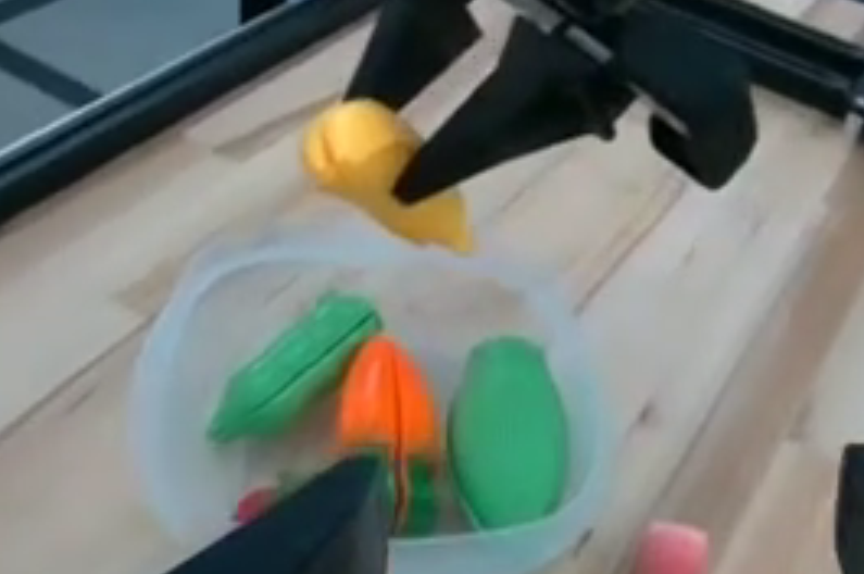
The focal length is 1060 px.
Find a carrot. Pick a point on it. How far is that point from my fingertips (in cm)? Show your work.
Where the fingertips would meet: pixel (607, 499), depth ≈ 11.0 cm
Carrot: pixel (386, 409), depth ≈ 39.3 cm
Forward = object depth − fingertip depth = 39.3 − 11.0 = 28.3 cm
Right of the fingertips ≈ -5.6 cm
Down from the fingertips ≈ 1.6 cm
Distance = √(forward² + right² + down²) = √(28.3² + (-5.6)² + 1.6²) = 28.9 cm
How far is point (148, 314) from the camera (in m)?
0.469
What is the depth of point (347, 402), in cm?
39.8
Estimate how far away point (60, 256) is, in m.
0.487
